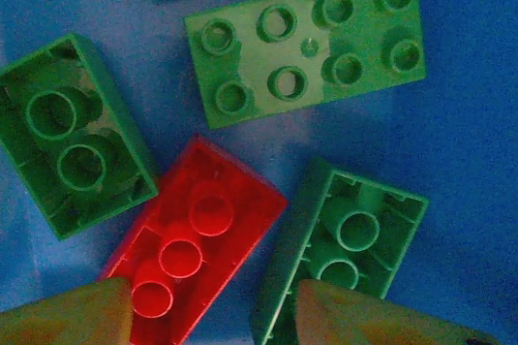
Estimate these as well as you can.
how should the end effector move to reach the blue tray located at (469, 180), relative to itself
Roughly is fine. Right by 0.07 m, up by 0.02 m, forward by 0.02 m.
Give the depth of the red brick located at (195, 243) relative to the camera. Roughly is fine. 0.10 m.
